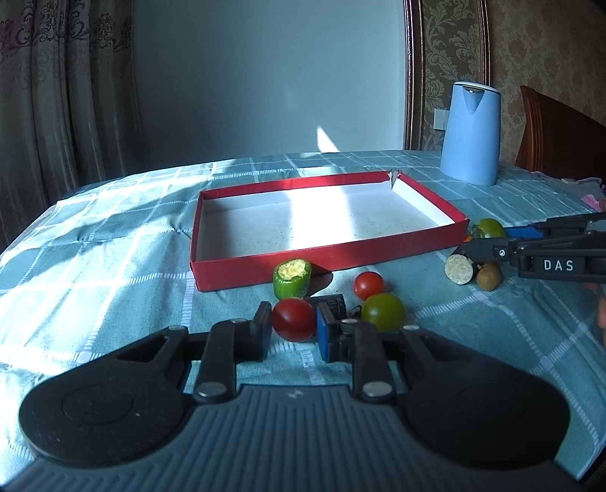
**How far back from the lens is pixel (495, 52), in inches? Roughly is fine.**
33in.

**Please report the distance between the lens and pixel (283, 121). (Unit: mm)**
1164mm.

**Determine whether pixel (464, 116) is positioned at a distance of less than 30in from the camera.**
Yes.

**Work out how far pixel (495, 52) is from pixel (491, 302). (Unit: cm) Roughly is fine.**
133cm.

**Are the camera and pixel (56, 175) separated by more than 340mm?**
Yes.

